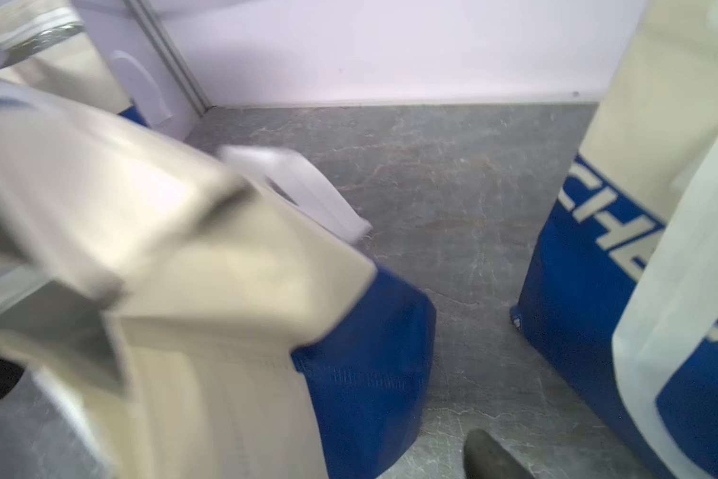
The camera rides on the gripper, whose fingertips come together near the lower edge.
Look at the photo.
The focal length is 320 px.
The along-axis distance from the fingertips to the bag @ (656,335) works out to 5.6 cm.
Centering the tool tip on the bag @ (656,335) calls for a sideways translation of 15.2 cm to the right.
